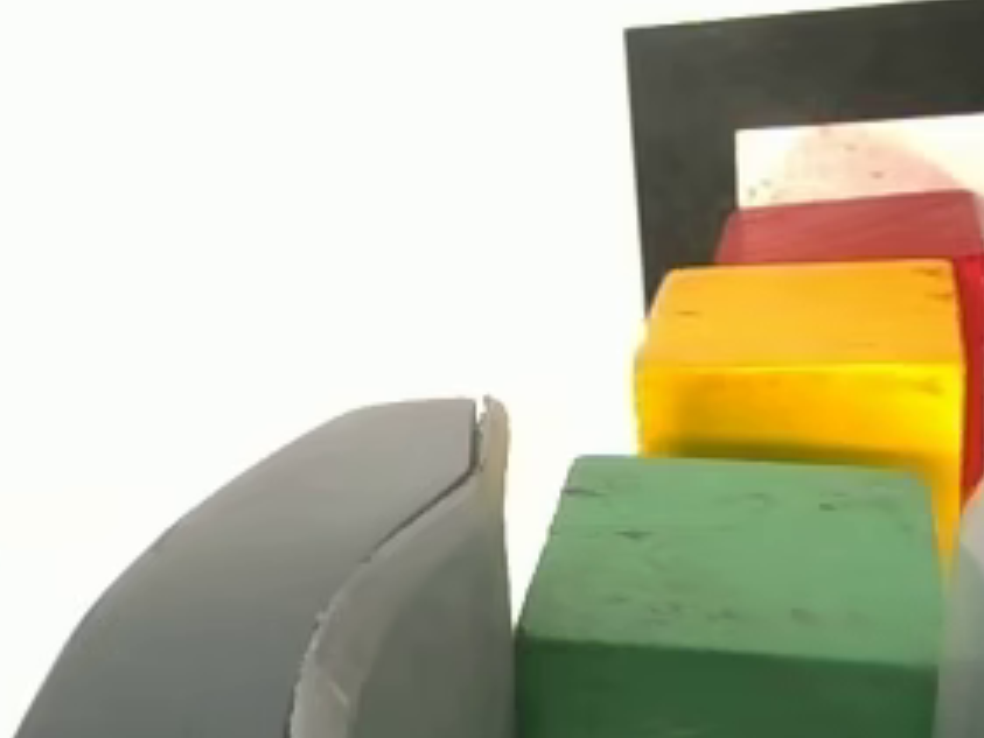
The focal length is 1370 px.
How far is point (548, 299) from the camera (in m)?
0.255
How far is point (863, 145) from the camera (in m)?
0.229
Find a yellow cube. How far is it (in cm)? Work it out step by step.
Pixel: (803, 358)
Edge pixels: (639, 407), (961, 407)
Apparent size = 961 - 639 = 322 px
Real size ≈ 3.9 cm
Distance from the camera = focal length × real size / apparent size = 1370 × 3.9 / 322 = 16.6 cm
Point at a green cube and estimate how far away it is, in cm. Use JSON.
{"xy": [796, 736], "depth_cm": 11.7}
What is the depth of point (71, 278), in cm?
27.7
